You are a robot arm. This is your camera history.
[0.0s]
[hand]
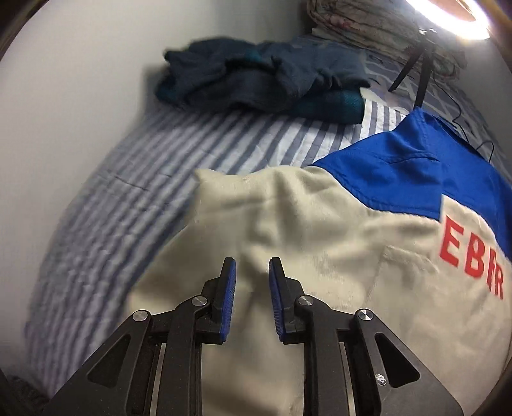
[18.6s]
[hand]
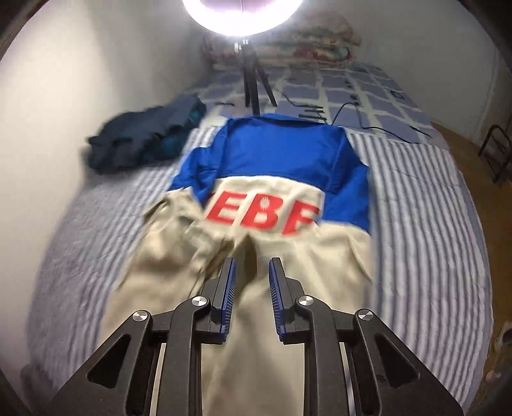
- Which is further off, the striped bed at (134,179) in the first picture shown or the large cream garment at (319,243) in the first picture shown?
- The striped bed.
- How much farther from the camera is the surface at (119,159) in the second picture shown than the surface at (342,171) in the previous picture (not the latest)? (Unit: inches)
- 7.2 in.
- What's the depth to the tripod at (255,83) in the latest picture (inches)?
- About 15.2 in.
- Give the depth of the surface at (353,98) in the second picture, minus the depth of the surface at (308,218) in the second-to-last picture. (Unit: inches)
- 14.1 in.
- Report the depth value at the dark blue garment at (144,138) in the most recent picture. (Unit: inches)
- About 13.8 in.
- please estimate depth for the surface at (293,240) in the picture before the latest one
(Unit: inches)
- About 5.6 in.
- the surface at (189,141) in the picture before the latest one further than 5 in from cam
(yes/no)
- Yes.
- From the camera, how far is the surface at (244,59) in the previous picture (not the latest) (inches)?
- About 8.7 in.
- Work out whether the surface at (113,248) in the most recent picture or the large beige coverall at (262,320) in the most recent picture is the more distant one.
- The surface at (113,248) in the most recent picture.
